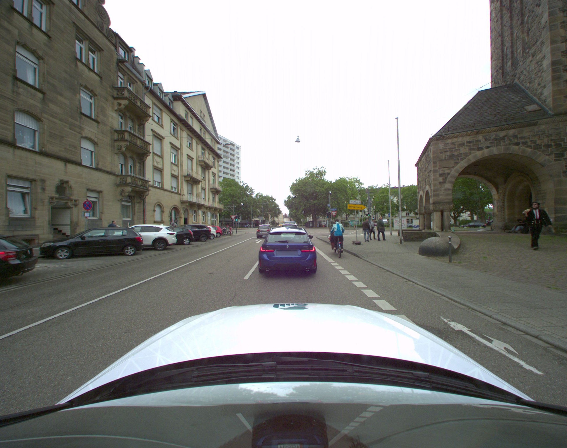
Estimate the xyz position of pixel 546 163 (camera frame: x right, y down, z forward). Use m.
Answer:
(14.13, -3.21, 11.59)

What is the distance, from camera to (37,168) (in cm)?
1215

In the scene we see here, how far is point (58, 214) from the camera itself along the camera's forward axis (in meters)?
14.3

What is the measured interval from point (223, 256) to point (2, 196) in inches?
449

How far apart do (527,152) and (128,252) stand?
22.6 metres

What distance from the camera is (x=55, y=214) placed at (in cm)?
1431

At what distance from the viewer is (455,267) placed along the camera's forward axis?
6796 millimetres

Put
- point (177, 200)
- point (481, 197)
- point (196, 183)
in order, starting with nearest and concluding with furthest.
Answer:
1. point (177, 200)
2. point (196, 183)
3. point (481, 197)

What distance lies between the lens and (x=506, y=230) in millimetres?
15762

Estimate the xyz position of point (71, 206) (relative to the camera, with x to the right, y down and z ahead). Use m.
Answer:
(-14.43, -1.06, 14.15)

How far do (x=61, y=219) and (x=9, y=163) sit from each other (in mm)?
4604

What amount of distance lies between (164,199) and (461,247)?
2703cm

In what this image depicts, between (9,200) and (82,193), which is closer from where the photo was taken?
(9,200)

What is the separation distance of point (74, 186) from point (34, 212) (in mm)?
2856

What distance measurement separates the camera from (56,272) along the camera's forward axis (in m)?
7.51

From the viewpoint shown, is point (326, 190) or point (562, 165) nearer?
point (562, 165)

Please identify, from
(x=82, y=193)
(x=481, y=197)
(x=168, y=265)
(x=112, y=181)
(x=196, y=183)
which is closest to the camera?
(x=168, y=265)

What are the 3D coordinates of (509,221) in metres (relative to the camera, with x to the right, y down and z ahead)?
(16.54, -0.09, 15.83)

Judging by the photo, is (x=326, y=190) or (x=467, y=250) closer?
(x=467, y=250)

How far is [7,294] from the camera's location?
5.22 m

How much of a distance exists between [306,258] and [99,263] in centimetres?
932

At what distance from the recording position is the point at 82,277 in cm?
694

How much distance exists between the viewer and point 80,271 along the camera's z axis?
304 inches
